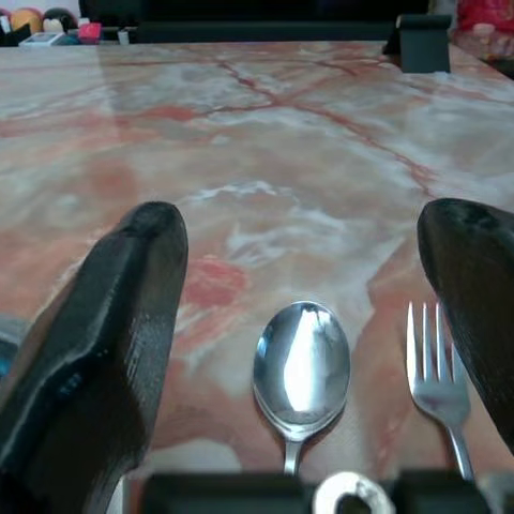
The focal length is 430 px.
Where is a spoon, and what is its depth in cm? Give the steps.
Pixel: (300, 371)
Opposite edges: (253, 387), (347, 387)
Size in pixels = 347 − 253 = 94 px
Actual size ≈ 3.6 cm
Depth = focal length × actual size ÷ size in pixels = 430 × 3.6 ÷ 94 = 16.5 cm
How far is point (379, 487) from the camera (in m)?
0.058
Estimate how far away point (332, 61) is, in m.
0.654
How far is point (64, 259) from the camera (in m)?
0.240
